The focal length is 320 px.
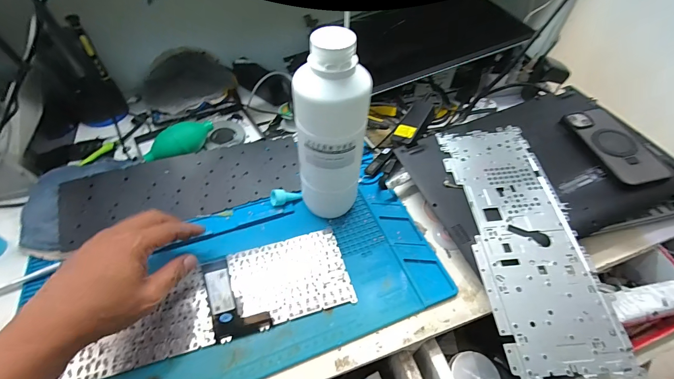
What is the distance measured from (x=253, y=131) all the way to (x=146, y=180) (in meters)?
0.181

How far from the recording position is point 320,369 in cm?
33.3

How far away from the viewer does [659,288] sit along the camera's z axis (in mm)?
387

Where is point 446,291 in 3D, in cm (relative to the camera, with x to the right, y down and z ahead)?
(13.5, 12.5, 38.4)

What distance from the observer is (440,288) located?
386 millimetres

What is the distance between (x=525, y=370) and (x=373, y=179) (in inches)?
11.68

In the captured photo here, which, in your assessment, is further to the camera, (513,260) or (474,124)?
(474,124)

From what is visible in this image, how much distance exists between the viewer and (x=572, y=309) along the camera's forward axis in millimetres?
349

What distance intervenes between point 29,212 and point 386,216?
1.532 feet

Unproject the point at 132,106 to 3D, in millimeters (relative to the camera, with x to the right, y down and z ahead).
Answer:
(-384, -156, 601)

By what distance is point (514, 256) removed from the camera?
0.386 metres

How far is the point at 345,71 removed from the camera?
0.290m

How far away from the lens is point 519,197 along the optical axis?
1.417 ft

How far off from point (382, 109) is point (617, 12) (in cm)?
151.0

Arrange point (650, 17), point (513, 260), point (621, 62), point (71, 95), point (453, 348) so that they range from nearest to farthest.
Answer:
point (513, 260) → point (453, 348) → point (71, 95) → point (650, 17) → point (621, 62)

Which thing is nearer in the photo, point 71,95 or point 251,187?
point 251,187

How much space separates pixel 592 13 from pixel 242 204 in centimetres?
182.5

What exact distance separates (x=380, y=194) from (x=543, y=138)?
27.6 centimetres

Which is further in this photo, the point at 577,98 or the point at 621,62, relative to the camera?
the point at 621,62

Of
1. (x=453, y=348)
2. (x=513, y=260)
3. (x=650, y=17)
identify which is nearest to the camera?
(x=513, y=260)

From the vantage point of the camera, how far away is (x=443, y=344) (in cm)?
43.0

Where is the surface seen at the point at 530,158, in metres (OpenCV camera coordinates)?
(0.289, -0.046, 0.468)

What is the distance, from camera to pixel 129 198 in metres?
0.429
